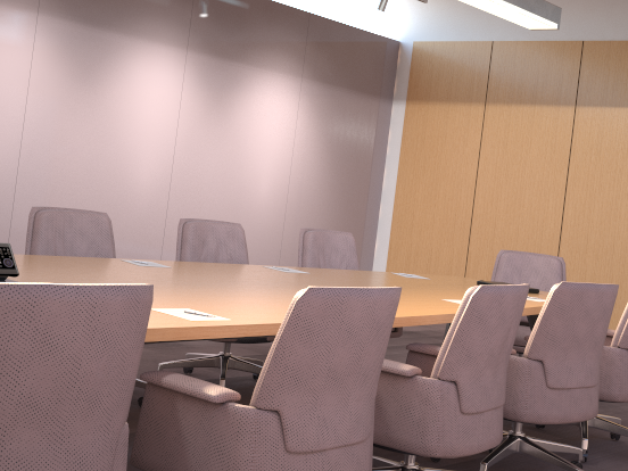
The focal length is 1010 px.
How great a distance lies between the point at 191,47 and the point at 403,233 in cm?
345

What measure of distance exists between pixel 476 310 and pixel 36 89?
5619mm

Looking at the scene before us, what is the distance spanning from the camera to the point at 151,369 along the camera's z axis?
6.33m

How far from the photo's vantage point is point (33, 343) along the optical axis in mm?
2166

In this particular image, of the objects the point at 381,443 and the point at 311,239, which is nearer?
the point at 381,443

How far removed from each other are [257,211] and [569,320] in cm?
612

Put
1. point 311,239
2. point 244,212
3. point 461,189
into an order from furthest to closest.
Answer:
point 461,189, point 244,212, point 311,239

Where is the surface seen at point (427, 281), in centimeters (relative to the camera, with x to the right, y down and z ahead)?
(68, 27, 601)

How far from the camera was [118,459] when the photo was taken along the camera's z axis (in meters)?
2.48

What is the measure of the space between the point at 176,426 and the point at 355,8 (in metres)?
9.06

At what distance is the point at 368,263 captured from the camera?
11620mm

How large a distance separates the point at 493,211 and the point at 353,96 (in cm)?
200

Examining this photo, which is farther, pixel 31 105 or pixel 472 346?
pixel 31 105

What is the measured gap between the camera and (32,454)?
2.24 m

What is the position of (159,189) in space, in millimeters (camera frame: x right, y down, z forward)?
(-1396, -423, 9277)

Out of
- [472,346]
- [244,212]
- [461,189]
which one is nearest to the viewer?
[472,346]

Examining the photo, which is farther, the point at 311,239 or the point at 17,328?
the point at 311,239

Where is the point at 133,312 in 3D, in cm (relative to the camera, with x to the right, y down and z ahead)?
(-41, 17, 235)

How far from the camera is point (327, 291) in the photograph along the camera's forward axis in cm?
281

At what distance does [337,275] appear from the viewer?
223 inches

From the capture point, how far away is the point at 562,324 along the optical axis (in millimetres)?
4355

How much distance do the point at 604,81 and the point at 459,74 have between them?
1765 mm

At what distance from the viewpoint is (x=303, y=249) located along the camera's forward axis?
21.9 ft
